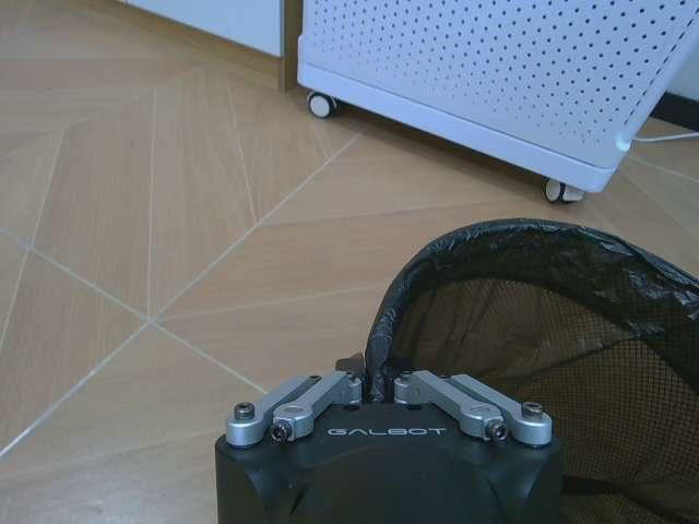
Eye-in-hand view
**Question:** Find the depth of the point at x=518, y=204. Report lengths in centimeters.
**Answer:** 72

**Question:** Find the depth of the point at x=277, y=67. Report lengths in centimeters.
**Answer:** 86

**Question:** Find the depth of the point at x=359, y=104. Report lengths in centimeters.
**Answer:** 76

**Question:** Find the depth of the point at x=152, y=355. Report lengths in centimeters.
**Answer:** 46

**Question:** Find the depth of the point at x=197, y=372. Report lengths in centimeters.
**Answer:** 46

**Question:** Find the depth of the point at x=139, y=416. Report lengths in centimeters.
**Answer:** 42

